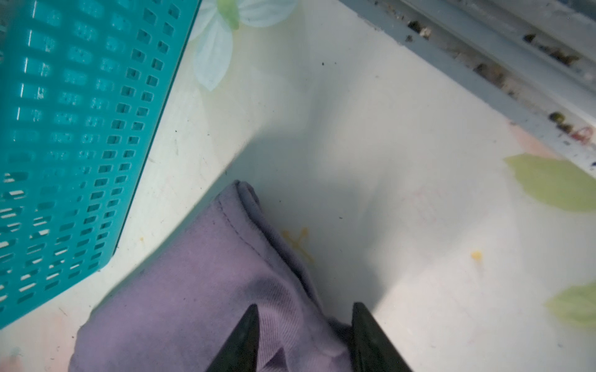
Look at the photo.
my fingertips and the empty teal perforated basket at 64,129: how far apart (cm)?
around 15.3 cm
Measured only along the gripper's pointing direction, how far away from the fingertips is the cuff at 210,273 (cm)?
around 3.8 cm
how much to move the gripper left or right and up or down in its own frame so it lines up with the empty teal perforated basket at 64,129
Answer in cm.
12.8 cm left, 6.5 cm up
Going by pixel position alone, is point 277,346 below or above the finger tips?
below
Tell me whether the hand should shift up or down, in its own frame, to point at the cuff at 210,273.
down
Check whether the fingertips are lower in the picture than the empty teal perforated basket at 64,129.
yes
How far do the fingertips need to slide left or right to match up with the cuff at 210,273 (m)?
0.060 m left
